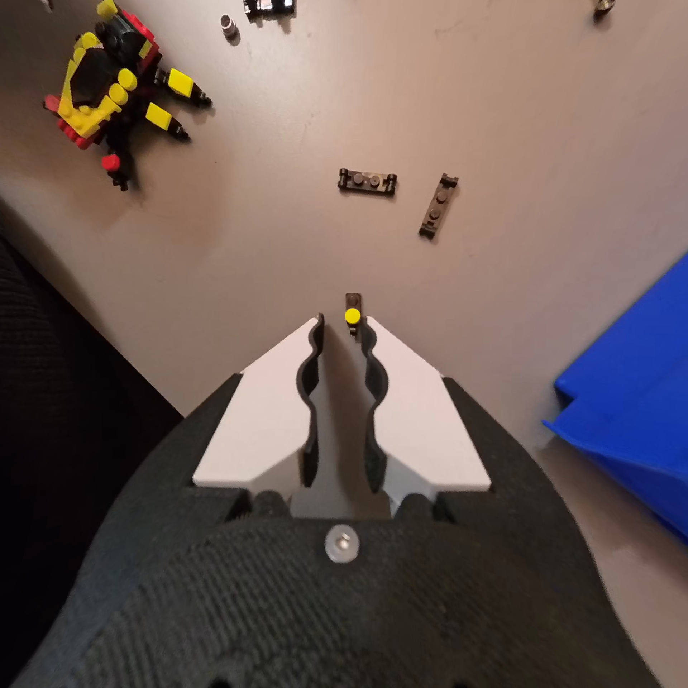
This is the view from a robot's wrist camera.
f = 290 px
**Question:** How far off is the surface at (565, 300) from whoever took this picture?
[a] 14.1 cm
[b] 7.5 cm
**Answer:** [a] 14.1 cm

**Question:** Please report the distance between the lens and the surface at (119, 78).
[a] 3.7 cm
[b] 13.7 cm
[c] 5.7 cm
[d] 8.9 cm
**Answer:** [b] 13.7 cm

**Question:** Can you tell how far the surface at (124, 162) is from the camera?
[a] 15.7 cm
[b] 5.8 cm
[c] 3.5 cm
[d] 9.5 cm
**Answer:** [a] 15.7 cm

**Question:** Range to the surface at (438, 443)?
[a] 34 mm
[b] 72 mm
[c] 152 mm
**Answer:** [b] 72 mm

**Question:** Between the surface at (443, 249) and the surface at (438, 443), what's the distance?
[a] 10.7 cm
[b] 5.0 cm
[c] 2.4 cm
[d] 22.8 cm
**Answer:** [a] 10.7 cm

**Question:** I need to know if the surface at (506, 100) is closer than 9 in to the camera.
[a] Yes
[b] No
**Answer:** [a] Yes

